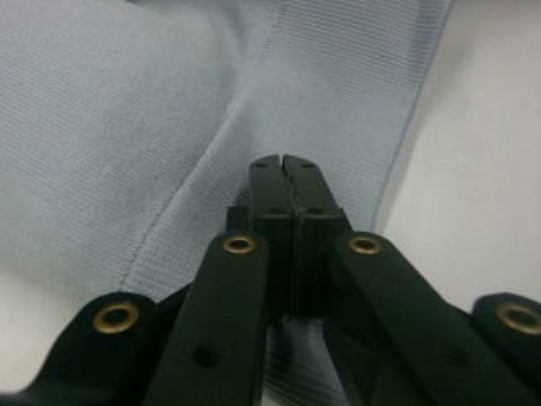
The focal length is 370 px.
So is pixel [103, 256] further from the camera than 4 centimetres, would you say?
yes
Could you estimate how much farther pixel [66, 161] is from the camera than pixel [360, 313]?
Looks like 3.9 centimetres.
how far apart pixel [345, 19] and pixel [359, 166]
Roughly 5.7 centimetres in a straight line.
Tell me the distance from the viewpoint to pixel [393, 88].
Roughly 12.9 centimetres from the viewpoint.
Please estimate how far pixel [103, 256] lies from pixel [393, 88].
10.7 centimetres or so.
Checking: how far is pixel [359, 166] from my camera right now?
Pixel [359, 166] sits about 11.4 centimetres away.
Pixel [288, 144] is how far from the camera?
Its depth is about 11.6 centimetres.
